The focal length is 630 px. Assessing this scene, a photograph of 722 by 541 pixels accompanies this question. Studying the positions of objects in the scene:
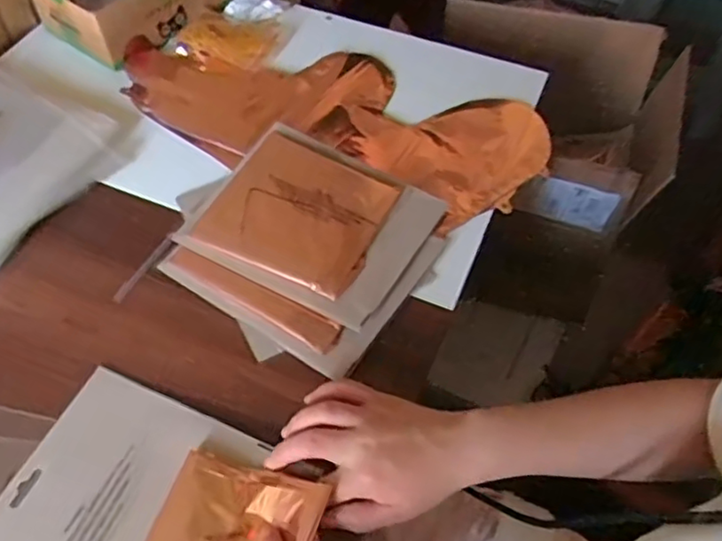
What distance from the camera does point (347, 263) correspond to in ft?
1.779

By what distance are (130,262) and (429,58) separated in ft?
1.470

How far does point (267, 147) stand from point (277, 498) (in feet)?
1.105

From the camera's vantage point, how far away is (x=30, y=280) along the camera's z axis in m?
0.548

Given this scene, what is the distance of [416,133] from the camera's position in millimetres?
648

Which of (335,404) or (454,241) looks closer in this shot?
(335,404)

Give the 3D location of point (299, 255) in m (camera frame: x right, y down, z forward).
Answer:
(-0.054, -0.013, 0.551)

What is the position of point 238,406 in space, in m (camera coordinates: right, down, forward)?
(-0.094, 0.105, 0.484)

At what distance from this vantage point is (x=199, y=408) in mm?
485

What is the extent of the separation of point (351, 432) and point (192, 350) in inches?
6.41

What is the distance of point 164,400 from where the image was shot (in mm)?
478

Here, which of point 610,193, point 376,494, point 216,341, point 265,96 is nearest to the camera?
point 376,494

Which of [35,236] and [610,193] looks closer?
[35,236]

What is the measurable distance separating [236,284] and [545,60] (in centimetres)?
76.8

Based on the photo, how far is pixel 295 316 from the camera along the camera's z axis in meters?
0.516

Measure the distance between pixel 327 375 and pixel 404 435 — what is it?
0.289 ft

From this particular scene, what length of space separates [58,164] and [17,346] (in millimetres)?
186

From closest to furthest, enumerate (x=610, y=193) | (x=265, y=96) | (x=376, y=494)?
(x=376, y=494), (x=265, y=96), (x=610, y=193)

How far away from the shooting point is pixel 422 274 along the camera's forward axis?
551mm

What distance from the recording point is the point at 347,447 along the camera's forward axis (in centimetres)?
42.2

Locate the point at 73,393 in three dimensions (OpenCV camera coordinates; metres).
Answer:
(-0.224, 0.095, 0.489)

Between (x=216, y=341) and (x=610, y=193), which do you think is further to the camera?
(x=610, y=193)

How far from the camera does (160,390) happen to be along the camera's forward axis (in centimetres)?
49.7
